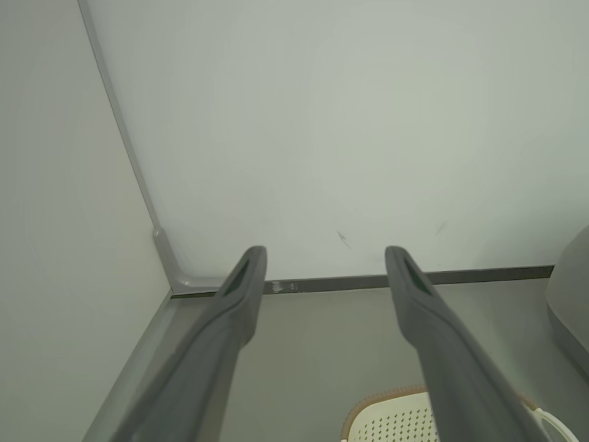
The spot at (89, 278) sits 61.3 centimeters from the camera.
Along the camera's viewing axis, the spot at (67, 299) is 56.1 centimeters out.
The z-distance from the camera to the spot at (91, 407) is 58.2 centimeters.
